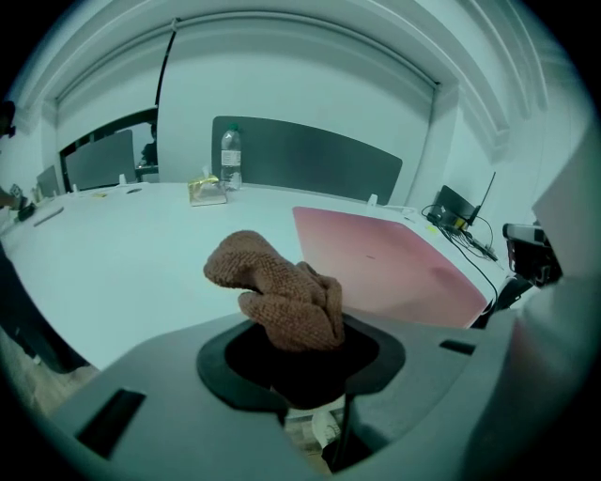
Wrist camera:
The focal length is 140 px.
The depth of the cloth at column 278, row 297 is 7.2 centimeters.
The depth of the spot at pixel column 221, row 150 is 41.5 centimeters.
The depth of the spot at pixel column 424, row 225 is 56.8 centimeters.
The depth of the spot at pixel column 173, row 206 is 29.0 centimeters.
The depth of the spot at pixel column 332, row 110 is 60.3 centimeters.
